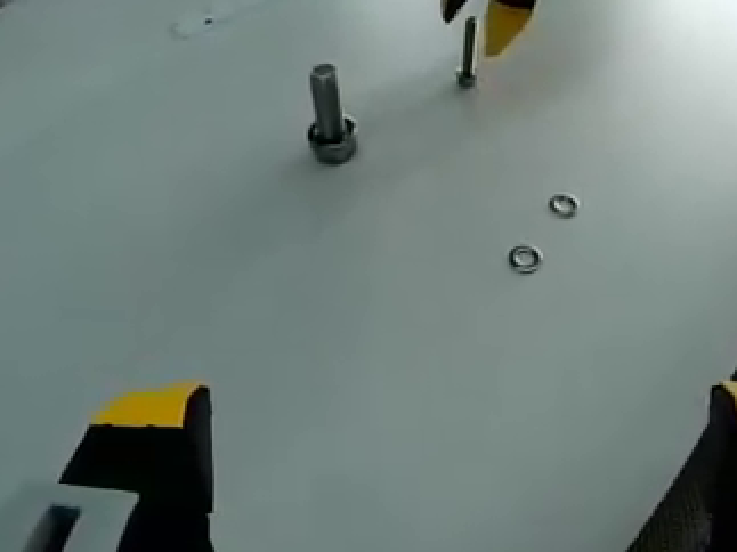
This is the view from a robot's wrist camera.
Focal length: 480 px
[request] which one is more distant point (432,1) or point (263,414)
Return JSON.
[reply] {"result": "point (432,1)"}
[request] How distant is point (690,459) from point (505,165)? (Unit: cm) Return JSON.
[reply] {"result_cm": 22.2}
[request] Give an estimate of the distance between point (432,1) and point (455,5). (Unit: cm) Return JSON.
[reply] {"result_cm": 16.6}
[request] How far is point (249,51) from me, looking through this camera? (Unit: cm) Return JSON.
[reply] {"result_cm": 42.6}
[request] Less than 11 centimetres between the lens and point (480,263)? Return JSON.
[reply] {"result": false}
[request] Tell me the distance from the viewpoint to point (455,5). (Unit: cm) Return JSON.
[reply] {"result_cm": 32.9}
